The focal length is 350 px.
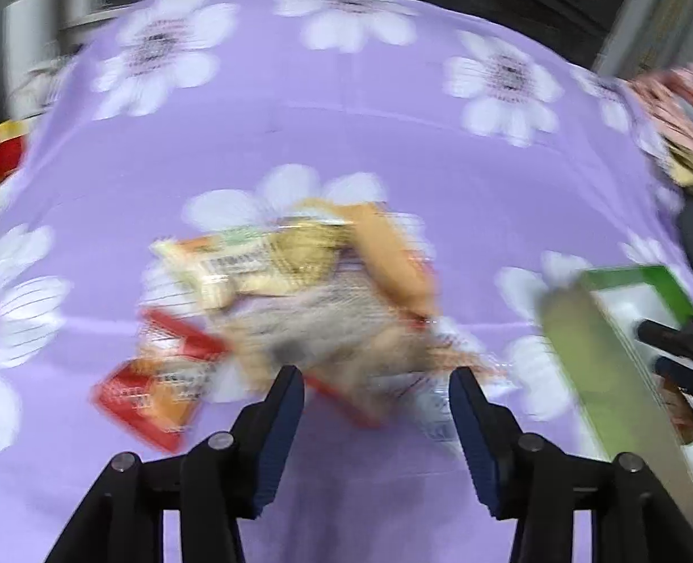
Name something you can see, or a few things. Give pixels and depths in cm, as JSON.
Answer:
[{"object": "red packet", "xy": [153, 399], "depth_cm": 16.2}, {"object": "purple flowered cloth", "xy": [323, 115], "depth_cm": 43.9}]

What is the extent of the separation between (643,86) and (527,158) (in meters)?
0.53

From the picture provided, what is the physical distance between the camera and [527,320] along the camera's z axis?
277mm

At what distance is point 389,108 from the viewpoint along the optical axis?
0.47m

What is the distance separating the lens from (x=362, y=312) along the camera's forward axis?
21.6 cm

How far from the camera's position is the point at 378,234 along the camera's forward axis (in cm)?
22.5

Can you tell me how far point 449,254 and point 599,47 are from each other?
1.49 meters

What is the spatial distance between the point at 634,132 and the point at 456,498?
2.597ft

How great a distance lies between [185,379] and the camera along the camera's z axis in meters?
0.18

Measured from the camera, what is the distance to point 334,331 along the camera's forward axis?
0.680 feet

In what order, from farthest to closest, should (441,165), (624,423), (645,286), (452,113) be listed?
(452,113), (441,165), (645,286), (624,423)

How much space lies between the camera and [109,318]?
20.2cm

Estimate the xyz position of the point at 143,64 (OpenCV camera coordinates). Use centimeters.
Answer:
(-32.1, -33.0, 39.2)

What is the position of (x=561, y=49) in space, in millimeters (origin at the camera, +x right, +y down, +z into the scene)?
(884, -1013, 1030)

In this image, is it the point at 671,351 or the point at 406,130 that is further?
the point at 406,130

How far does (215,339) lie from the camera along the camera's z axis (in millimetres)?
207

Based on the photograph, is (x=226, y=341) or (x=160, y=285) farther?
(x=160, y=285)

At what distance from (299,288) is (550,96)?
1.955 feet
